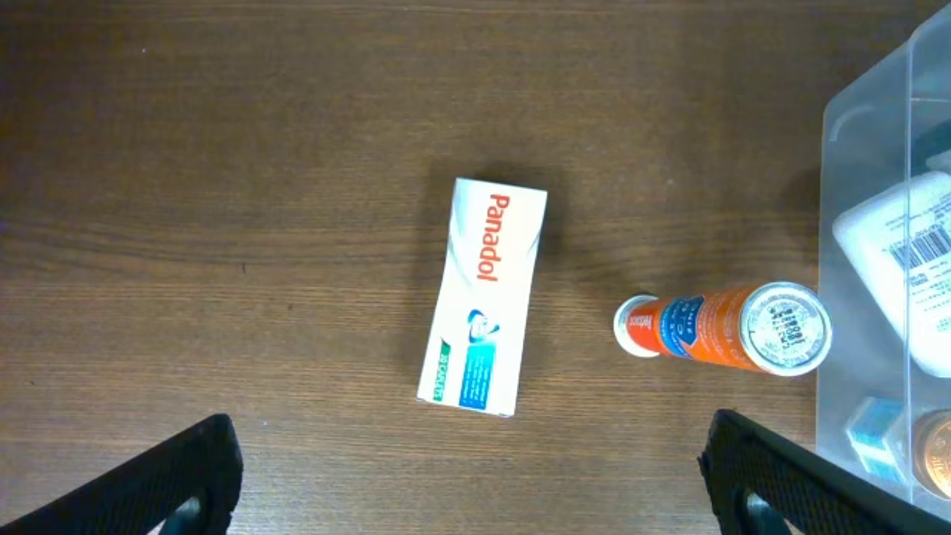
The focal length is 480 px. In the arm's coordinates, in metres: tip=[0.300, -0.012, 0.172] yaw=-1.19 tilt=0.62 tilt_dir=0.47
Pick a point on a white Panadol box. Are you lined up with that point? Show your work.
White Panadol box: pixel (483, 294)
Going straight down, the gripper lands at: (492, 381)
Gap right in the picture ≈ -0.006 m
Gap up in the picture ≈ 0.044 m
Picture right, in the arm's axes = (cos(yaw), sin(yaw)) = (cos(-1.19), sin(-1.19)) = (0.372, -0.928)
Picture up, in the arm's axes = (-sin(yaw), cos(yaw)) = (0.928, 0.372)
Move = gap right * picture right + gap up * picture up = -0.006 * (0.372, -0.928) + 0.044 * (0.928, 0.372) = (0.039, 0.022) m
Target = tip + move = (0.300, -0.012) + (0.039, 0.022) = (0.339, 0.010) m
Length of the move = sqrt(0.039^2 + 0.022^2) = 0.045 m
Lined up (within 0.02 m)? 0.045 >= 0.02, so no
